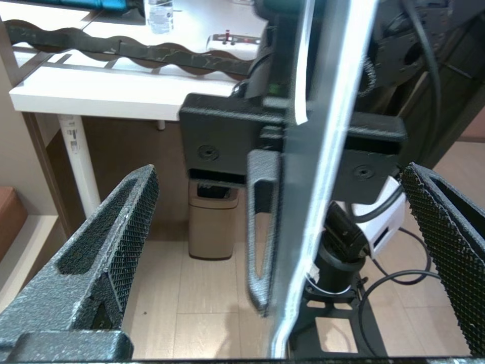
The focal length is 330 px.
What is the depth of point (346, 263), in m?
0.47
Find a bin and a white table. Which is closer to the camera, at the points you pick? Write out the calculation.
Bin: at (213, 217), depth ≈ 103.5 cm
White table: at (122, 91), depth ≈ 57.8 cm
Compare the depths: 57.8 < 103.5
Answer: white table
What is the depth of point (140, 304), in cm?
101.7
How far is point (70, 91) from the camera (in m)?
0.56
